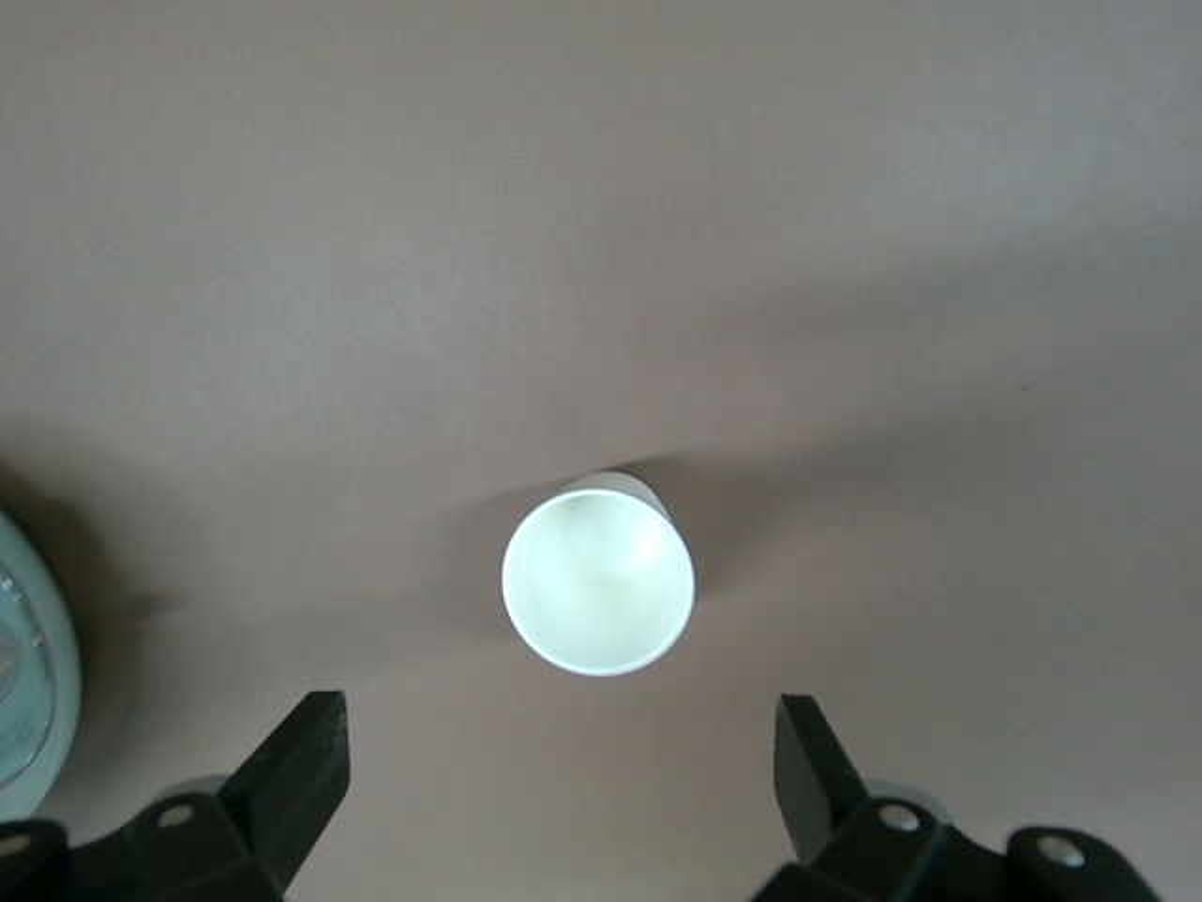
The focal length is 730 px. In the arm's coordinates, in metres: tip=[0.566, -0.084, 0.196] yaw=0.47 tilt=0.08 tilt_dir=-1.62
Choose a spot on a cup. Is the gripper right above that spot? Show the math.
Cup: at (598, 583)
Where the gripper would land: (601, 522)
Gap right in the image ≈ -0.002 m
Gap up in the image ≈ -0.028 m
Image right, in the arm's axes = (cos(yaw), sin(yaw)) = (cos(0.47), sin(0.47)) = (0.892, 0.453)
Image up, in the arm's axes = (-sin(yaw), cos(yaw)) = (-0.453, 0.892)
Move = gap right × image right + gap up × image up = -0.002 × (0.892, 0.453) + (-0.028) × (-0.453, 0.892) = (0.011, -0.026) m
Target = tip + move = (0.566, -0.084) + (0.011, -0.026) = (0.577, -0.110) m
Length of the move = √(0.011² + (-0.026)²) = 0.028 m
Lined up (within 0.02 m)? 0.028 ≥ 0.02, so no
